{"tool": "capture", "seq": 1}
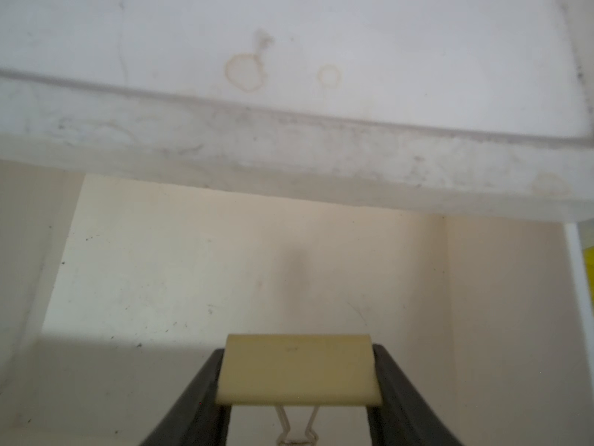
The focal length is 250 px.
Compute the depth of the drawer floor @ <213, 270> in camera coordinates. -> 142 millimetres
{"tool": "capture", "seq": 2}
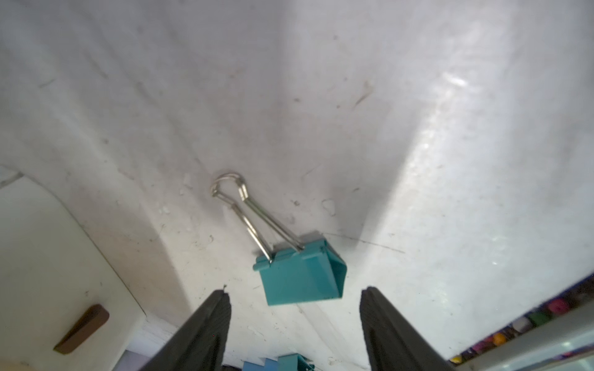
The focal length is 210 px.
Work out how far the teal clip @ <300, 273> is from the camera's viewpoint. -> 114 millimetres
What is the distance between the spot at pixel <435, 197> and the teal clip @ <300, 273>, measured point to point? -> 73 millimetres
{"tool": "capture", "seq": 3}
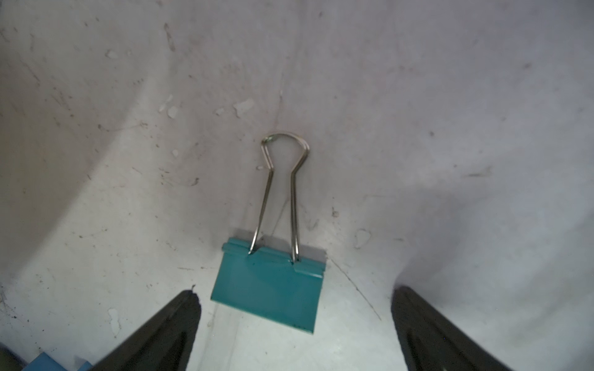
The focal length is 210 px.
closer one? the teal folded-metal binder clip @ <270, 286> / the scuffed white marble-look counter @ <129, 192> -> The teal folded-metal binder clip
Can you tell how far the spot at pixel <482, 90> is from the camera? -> 66 millimetres
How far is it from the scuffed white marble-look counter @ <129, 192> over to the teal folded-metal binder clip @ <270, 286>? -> 96 millimetres
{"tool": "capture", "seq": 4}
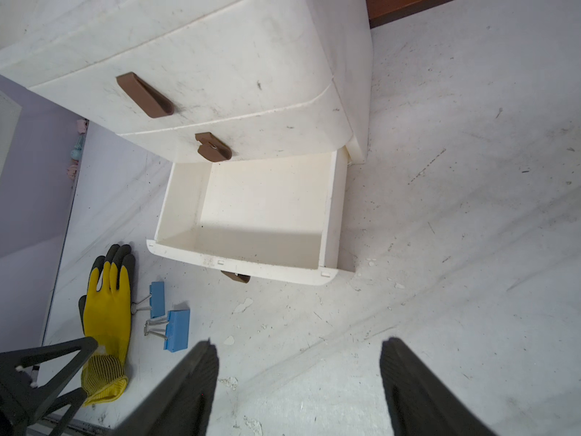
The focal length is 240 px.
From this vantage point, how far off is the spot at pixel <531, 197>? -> 233 millimetres
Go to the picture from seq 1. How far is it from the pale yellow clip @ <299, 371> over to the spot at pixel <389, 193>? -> 57 millimetres
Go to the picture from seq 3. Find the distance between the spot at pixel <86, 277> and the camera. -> 160 millimetres
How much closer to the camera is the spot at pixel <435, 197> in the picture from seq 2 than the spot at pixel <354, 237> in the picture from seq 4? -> 217 millimetres
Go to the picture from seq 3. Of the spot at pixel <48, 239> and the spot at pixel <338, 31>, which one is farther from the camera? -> The spot at pixel <48, 239>
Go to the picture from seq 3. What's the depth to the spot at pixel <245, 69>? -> 83 millimetres
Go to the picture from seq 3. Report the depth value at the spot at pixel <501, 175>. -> 72 millimetres
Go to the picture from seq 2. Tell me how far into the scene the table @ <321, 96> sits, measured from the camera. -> 68 millimetres
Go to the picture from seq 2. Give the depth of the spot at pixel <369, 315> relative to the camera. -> 90 millimetres
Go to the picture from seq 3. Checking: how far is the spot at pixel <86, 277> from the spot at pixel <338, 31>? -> 228 millimetres
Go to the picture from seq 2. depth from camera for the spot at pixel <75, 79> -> 86 millimetres
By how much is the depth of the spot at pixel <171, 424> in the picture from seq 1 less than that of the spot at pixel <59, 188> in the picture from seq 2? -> 81 millimetres
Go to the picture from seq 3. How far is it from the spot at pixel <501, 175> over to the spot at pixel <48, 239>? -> 275 millimetres
